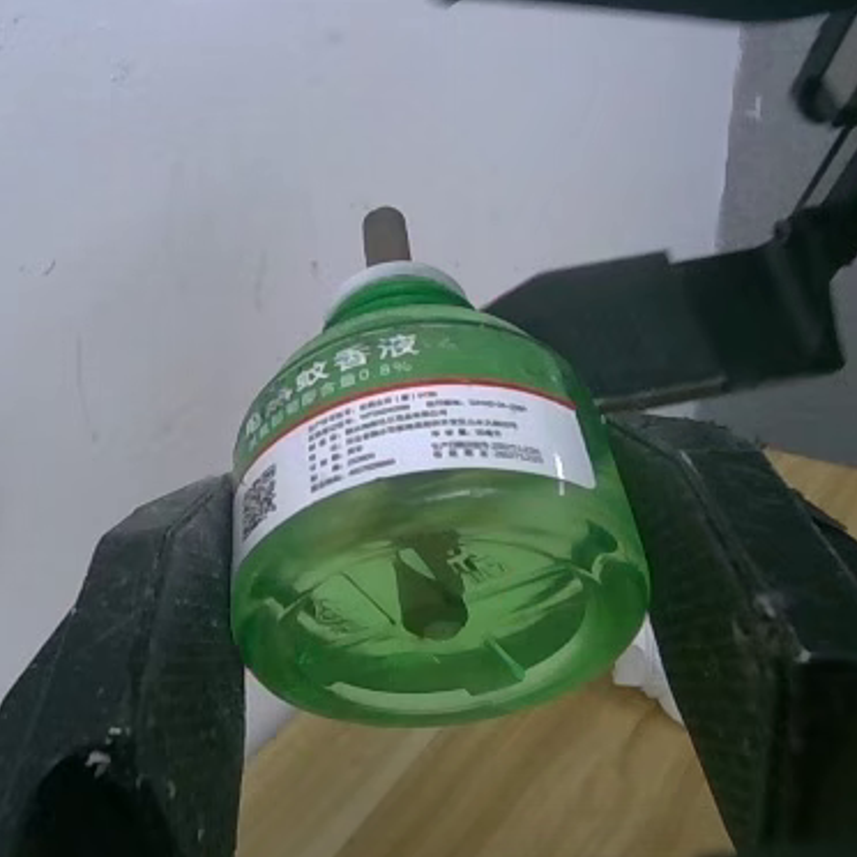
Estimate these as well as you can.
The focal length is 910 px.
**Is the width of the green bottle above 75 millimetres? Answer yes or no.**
no

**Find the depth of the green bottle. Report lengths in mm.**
83

